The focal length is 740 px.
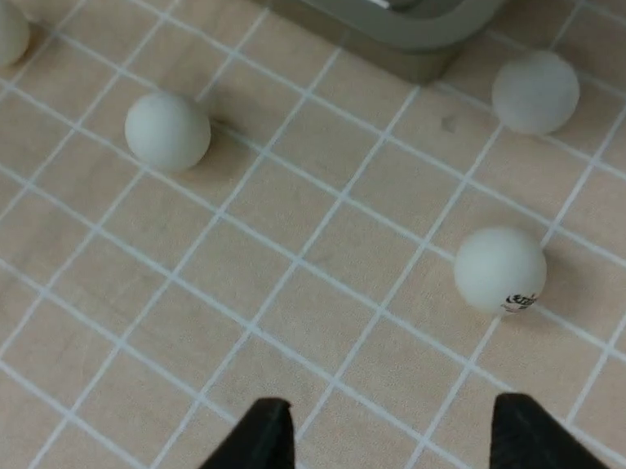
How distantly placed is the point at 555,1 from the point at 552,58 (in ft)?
0.22

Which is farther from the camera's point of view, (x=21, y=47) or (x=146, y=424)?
(x=21, y=47)

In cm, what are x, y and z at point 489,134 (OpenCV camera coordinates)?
(8.8, -5.0, 36.8)

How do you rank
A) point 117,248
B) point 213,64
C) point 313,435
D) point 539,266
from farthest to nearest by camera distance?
point 213,64 → point 117,248 → point 313,435 → point 539,266

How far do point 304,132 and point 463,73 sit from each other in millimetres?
88

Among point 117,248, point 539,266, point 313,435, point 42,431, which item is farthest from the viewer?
point 117,248

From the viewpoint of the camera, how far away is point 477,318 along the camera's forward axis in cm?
33.7

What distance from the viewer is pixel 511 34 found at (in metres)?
0.39

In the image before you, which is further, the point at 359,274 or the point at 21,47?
the point at 21,47

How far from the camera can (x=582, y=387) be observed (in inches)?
12.57

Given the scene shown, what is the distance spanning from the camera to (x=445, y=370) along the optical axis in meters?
0.33

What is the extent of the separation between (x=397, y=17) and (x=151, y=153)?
136mm

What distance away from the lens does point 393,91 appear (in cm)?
38.4

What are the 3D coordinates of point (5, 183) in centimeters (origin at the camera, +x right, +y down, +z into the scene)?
(-15.9, -2.6, 39.9)

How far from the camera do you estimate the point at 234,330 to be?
1.159 feet

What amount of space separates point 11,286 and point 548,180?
0.886 ft

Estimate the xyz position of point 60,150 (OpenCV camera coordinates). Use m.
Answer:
(-0.131, -0.044, 0.401)

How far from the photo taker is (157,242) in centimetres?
37.5

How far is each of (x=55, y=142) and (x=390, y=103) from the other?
0.581ft

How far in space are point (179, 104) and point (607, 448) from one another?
0.25 metres

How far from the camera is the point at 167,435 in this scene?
0.34 metres

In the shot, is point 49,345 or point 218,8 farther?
point 218,8

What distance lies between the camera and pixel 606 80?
0.37 meters
